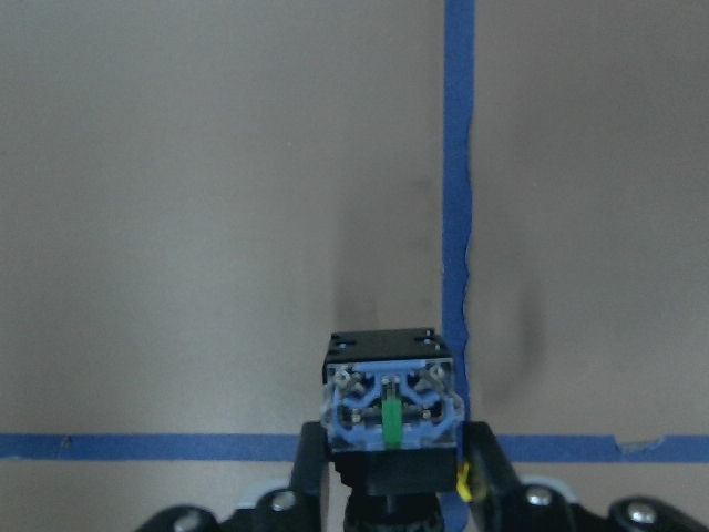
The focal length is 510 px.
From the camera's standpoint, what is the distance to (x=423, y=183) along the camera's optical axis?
0.586 ft

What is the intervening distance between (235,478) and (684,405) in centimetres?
16.1

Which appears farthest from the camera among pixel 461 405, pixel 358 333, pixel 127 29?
pixel 127 29

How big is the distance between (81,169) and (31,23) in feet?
0.181

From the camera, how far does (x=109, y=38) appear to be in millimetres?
183

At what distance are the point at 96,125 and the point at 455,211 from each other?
0.432 ft

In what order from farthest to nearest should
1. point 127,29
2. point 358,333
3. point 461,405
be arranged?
point 127,29 → point 358,333 → point 461,405

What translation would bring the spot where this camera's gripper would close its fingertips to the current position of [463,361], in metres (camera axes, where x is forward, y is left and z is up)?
(0.020, -0.026, 0.025)

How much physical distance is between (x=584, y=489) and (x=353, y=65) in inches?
6.64

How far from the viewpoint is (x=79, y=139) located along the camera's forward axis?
0.185 meters

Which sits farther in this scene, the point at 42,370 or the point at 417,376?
the point at 42,370

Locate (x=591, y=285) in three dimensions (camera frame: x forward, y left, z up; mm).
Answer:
(177, -81, -6)

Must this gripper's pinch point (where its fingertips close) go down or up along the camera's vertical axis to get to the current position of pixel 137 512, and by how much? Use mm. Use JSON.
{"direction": "down", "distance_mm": 33}

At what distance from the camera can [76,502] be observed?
0.192 metres

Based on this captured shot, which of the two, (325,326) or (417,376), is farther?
(325,326)

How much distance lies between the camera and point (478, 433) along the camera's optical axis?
5.74 inches

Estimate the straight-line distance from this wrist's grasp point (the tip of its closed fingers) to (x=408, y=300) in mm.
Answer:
51

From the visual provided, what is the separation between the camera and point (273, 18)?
0.179 metres

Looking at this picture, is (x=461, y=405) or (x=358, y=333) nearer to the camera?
(x=461, y=405)

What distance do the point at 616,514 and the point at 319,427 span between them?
0.081 metres

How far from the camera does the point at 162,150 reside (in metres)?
0.184

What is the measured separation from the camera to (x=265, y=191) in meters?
0.182

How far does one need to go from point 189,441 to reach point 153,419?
1.6 centimetres

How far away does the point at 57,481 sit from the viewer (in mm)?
192

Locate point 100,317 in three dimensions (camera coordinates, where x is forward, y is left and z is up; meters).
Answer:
(0.188, 0.094, -0.018)

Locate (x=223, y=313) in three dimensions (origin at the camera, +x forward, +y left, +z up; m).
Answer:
(0.185, 0.048, -0.016)

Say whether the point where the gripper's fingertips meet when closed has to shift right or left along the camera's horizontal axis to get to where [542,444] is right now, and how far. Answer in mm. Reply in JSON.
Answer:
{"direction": "right", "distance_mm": 53}
